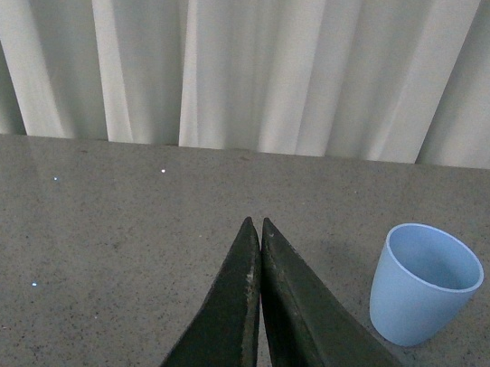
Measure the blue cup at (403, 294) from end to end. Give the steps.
Actual size ≈ 11.8 cm
Edges: (375, 328), (453, 237)
Size in the image = sqrt((453 - 375)^2 + (328 - 237)^2) = 120 px
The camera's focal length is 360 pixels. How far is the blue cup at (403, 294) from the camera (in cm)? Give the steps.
Distance = focal length * actual size / size in the image = 360 * 11.8 / 120 = 35.4 cm
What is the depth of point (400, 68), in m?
0.553
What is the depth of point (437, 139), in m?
0.635
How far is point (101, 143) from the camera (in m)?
0.669
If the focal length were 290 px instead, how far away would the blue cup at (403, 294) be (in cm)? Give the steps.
Distance = focal length * actual size / size in the image = 290 * 11.8 / 120 = 28.5 cm
